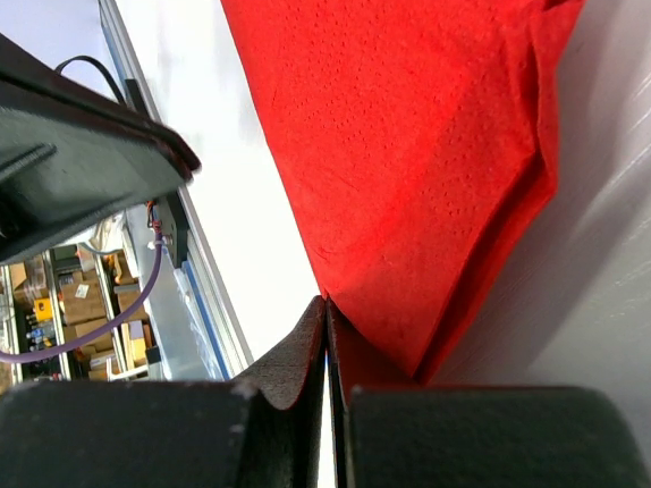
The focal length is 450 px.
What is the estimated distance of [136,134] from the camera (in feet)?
0.377

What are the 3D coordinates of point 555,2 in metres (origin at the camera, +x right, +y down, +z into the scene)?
(0.034, -0.036, 0.065)

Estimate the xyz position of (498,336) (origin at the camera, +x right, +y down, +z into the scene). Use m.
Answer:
(0.037, 0.020, 0.093)

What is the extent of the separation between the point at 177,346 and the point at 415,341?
508 millimetres

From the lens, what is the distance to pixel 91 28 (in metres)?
0.603

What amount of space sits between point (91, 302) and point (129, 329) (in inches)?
18.41

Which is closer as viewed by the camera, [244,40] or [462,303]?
[462,303]

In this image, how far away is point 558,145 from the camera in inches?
2.71

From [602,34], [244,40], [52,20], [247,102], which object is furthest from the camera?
[52,20]

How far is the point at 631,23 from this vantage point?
0.200 feet

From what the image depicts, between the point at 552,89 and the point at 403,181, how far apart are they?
34mm

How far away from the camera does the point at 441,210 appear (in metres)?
0.085

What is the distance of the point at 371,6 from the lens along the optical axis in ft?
0.299

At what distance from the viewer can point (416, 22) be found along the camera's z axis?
0.268ft

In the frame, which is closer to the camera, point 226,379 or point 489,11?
point 489,11

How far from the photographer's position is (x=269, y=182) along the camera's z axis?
19.1cm

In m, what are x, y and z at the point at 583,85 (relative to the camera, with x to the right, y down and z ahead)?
(0.040, -0.025, 0.068)

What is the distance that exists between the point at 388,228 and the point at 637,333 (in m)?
0.050

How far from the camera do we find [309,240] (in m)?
0.134

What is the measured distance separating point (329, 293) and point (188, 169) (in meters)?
0.052

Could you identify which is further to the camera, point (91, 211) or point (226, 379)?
point (226, 379)

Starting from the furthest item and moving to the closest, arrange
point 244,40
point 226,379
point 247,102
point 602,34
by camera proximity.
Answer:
1. point 226,379
2. point 247,102
3. point 244,40
4. point 602,34

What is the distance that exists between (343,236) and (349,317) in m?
0.022
